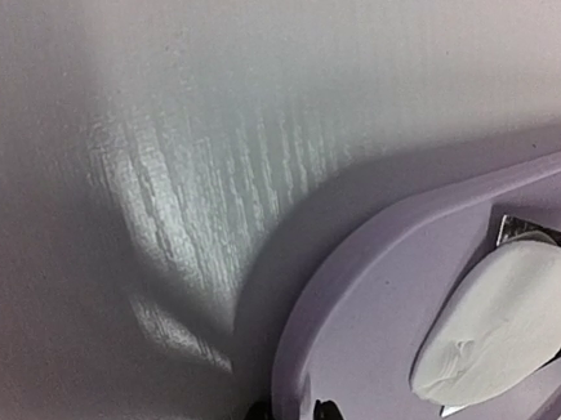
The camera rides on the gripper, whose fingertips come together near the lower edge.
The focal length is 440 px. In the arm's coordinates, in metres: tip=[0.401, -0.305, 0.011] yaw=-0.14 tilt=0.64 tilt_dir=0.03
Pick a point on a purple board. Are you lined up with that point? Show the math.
Purple board: at (364, 316)
Spot straight below the gripper: (290, 404)
Gap right in the picture ~ 0.019 m
Gap up in the picture ~ 0.020 m
Picture right, in the arm's axes = (cos(yaw), sin(yaw)) = (cos(-0.14), sin(-0.14)) = (0.990, -0.140)
Picture up, in the arm's axes = (-sin(yaw), cos(yaw)) = (0.140, 0.990)
Move = gap right * picture right + gap up * picture up = 0.019 * (0.990, -0.140) + 0.020 * (0.140, 0.990) = (0.022, 0.017) m
Target = tip + move = (0.401, -0.305) + (0.022, 0.017) = (0.423, -0.288) m
Distance to move = sqrt(0.022**2 + 0.017**2) = 0.028 m
Lined up (within 0.02 m)? 0.028 >= 0.02, so no
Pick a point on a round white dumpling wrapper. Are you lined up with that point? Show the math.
Round white dumpling wrapper: at (504, 322)
Spot straight below the gripper: (290, 404)
Gap right in the picture ~ 0.072 m
Gap up in the picture ~ -0.001 m
Picture right, in the arm's axes = (cos(yaw), sin(yaw)) = (cos(-0.14), sin(-0.14)) = (0.990, -0.140)
Picture up, in the arm's axes = (-sin(yaw), cos(yaw)) = (0.140, 0.990)
Move = gap right * picture right + gap up * picture up = 0.072 * (0.990, -0.140) + (-0.001) * (0.140, 0.990) = (0.071, -0.011) m
Target = tip + move = (0.401, -0.305) + (0.071, -0.011) = (0.472, -0.316) m
Distance to move = sqrt(0.071**2 + (-0.011)**2) = 0.072 m
Lined up (within 0.02 m)? 0.072 >= 0.02, so no
